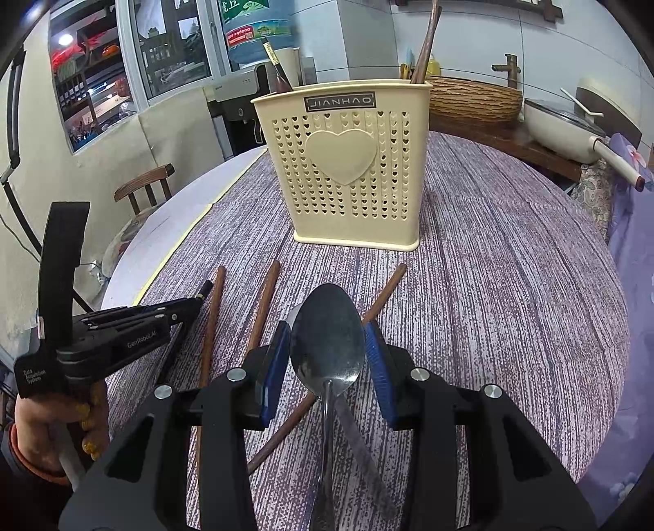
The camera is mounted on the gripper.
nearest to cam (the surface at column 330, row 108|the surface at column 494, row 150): The surface at column 330, row 108.
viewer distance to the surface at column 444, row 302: 18.8 cm.
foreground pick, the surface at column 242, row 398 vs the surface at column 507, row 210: The surface at column 242, row 398.
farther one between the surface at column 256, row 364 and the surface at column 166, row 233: The surface at column 166, row 233.
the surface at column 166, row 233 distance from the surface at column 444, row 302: 39.2 cm.
